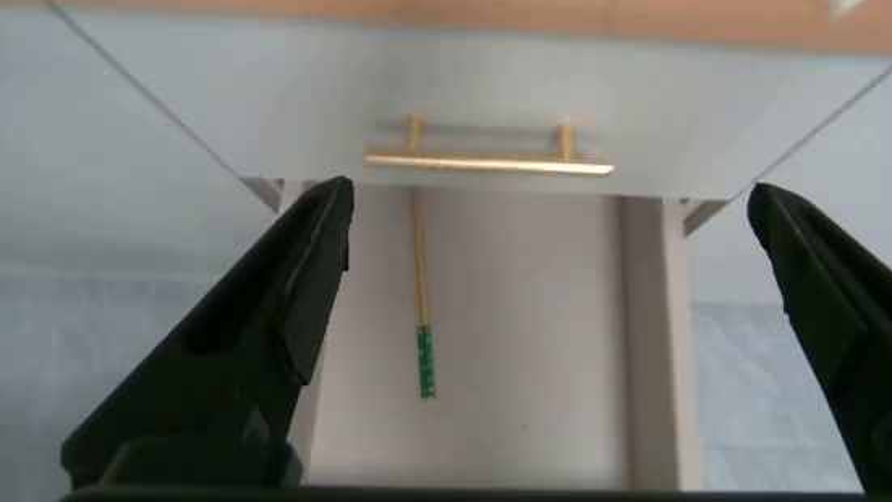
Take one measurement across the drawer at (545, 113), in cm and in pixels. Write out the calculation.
Physical size ≈ 38.4 cm
Opposite edges: (150, 91), (813, 128)
Size in pixels = sqrt((813 - 150)^2 + (128 - 91)^2) = 664 px
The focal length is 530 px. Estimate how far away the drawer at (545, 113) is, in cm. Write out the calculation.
Depth = focal length * physical size / size in pixels = 530 * 38.4 / 664 = 30.7 cm
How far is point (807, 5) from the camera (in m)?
0.226
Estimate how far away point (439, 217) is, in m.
0.613
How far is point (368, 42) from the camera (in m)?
0.247
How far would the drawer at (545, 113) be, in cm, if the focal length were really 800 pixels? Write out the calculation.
Depth = focal length * physical size / size in pixels = 800 * 38.4 / 664 = 46.3 cm
